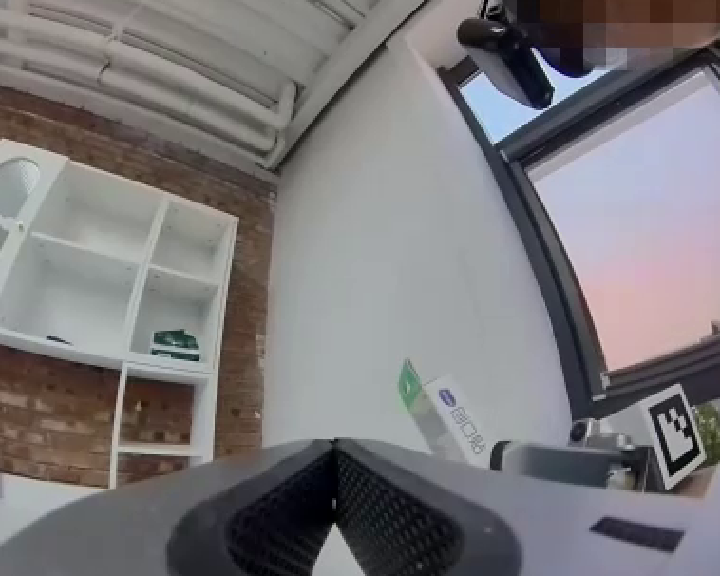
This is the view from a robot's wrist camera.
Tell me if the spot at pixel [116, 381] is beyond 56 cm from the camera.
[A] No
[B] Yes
B
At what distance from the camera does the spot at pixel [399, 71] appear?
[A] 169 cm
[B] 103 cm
B
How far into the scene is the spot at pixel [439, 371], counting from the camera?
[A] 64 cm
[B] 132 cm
A
